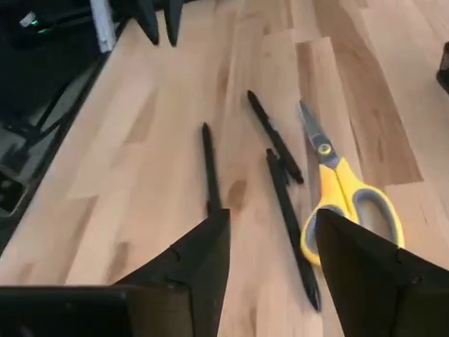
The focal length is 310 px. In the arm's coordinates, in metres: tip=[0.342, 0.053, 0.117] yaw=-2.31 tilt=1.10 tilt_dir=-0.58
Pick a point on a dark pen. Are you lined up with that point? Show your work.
Dark pen: at (307, 275)
Going straight down, the gripper lands at: (321, 315)
Offset right in the image ~ -0.005 m
Offset up in the image ~ 0.024 m
Image right, in the arm's axes = (cos(yaw), sin(yaw)) = (cos(-2.31), sin(-2.31)) = (-0.674, -0.739)
Image up, in the arm's axes = (-sin(yaw), cos(yaw)) = (0.739, -0.674)
Move = offset right * image right + offset up * image up = -0.005 * (-0.674, -0.739) + 0.024 * (0.739, -0.674) = (0.021, -0.012) m
Goal = tip + move = (0.342, 0.053) + (0.021, -0.012) = (0.363, 0.041) m
Length of the move = sqrt(0.021**2 + (-0.012)**2) = 0.024 m
Lined up (within 0.02 m)? 0.024 >= 0.02, so no
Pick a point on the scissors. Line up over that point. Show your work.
Scissors: at (351, 198)
Going straight down, the gripper lands at: (321, 315)
Offset right in the image ~ 0.035 m
Offset up in the image ~ 0.075 m
Image right, in the arm's axes = (cos(yaw), sin(yaw)) = (cos(-2.31), sin(-2.31)) = (-0.674, -0.739)
Image up, in the arm's axes = (-sin(yaw), cos(yaw)) = (0.739, -0.674)
Move = offset right * image right + offset up * image up = 0.035 * (-0.674, -0.739) + 0.075 * (0.739, -0.674) = (0.032, -0.076) m
Goal = tip + move = (0.342, 0.053) + (0.032, -0.076) = (0.374, -0.023) m
Length of the move = sqrt(0.032**2 + (-0.076)**2) = 0.082 m
Lined up before moving (within 0.02 m)? 0.082 >= 0.02, so no
